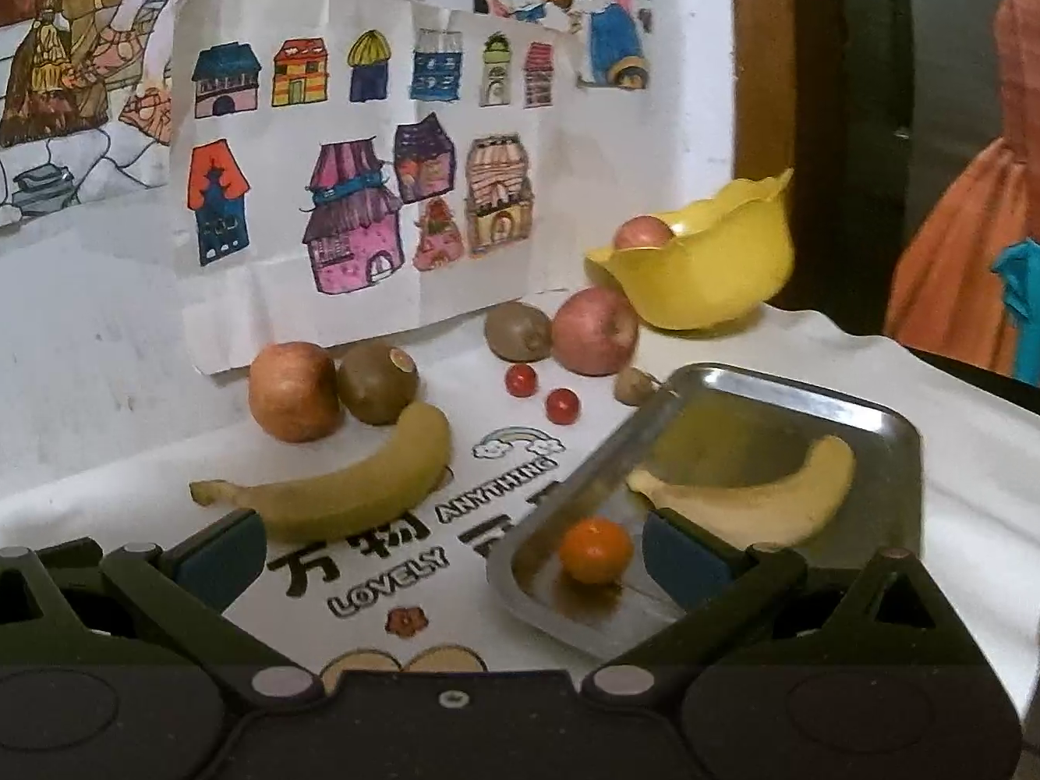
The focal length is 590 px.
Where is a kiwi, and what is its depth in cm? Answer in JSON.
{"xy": [376, 379], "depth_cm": 38.6}
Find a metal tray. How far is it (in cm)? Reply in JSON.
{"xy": [718, 425], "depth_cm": 38.7}
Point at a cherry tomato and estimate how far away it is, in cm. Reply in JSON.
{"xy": [562, 403], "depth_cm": 39.4}
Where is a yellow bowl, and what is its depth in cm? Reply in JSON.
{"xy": [730, 256], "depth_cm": 44.3}
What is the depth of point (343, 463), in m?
0.36
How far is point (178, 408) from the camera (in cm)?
38.1
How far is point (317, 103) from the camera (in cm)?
36.9
